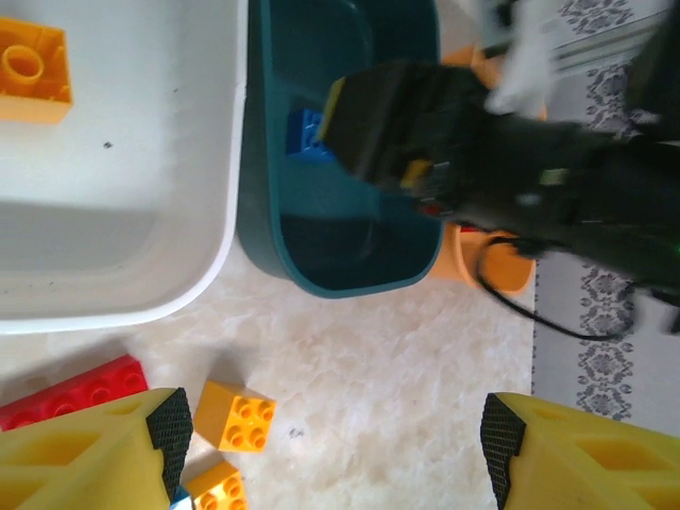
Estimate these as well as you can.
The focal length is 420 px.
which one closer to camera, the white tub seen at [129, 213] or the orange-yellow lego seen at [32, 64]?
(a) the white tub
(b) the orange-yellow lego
(b) the orange-yellow lego
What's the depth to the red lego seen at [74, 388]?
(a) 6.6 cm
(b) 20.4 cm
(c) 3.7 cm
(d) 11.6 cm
(b) 20.4 cm
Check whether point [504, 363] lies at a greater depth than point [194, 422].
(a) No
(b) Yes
(b) Yes
